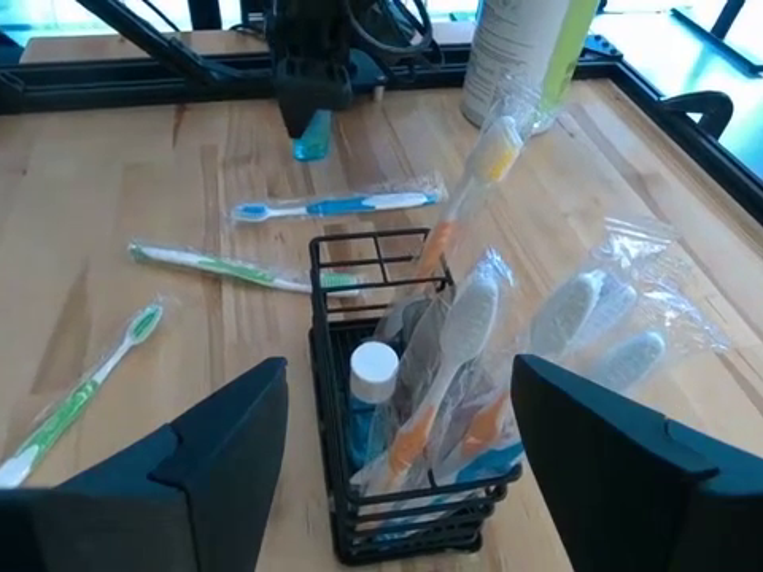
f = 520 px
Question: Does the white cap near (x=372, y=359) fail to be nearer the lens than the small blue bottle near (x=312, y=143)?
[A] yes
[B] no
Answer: [B]

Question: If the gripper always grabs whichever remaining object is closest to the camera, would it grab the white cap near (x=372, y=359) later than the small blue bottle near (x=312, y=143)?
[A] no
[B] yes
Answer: [A]

